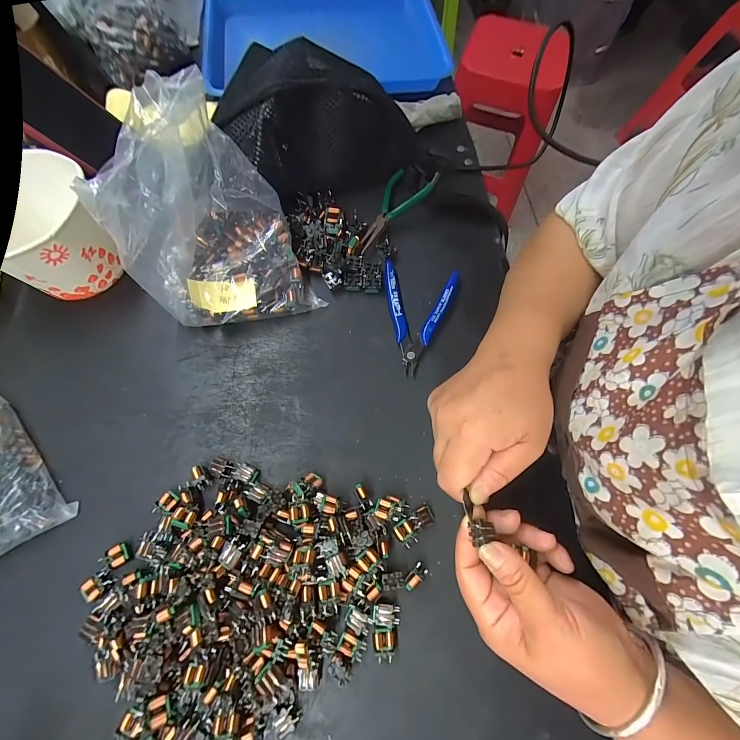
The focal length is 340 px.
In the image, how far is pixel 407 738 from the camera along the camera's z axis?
9.08 inches

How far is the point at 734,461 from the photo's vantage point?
173mm

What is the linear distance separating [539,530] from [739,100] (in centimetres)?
26.9

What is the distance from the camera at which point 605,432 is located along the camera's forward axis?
209 millimetres

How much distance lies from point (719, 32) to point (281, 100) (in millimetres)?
1704

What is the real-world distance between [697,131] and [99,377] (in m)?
0.482

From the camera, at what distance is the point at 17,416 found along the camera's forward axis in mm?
303

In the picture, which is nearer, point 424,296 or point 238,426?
point 238,426

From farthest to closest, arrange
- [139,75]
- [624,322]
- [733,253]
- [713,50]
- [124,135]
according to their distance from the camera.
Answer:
[713,50], [139,75], [124,135], [624,322], [733,253]

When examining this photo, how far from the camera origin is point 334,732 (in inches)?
9.17

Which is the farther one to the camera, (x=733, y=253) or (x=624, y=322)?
(x=624, y=322)

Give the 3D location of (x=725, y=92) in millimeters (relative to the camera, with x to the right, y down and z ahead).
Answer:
(190, -148, 181)

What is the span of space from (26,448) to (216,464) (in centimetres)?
16.2

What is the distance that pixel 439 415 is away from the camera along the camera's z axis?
0.236 meters

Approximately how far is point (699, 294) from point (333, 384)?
26.2 cm

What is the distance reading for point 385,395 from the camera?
1.049 ft

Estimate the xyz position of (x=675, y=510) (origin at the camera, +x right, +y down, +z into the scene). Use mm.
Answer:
(152, 70, 168)

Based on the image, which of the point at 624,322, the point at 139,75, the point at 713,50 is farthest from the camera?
the point at 713,50

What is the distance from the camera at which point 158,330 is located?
334 millimetres

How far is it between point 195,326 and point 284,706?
309 mm

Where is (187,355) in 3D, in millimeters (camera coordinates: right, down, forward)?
(-178, -14, 329)

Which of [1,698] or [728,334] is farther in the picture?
[1,698]

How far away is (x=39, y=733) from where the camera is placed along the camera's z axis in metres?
0.230
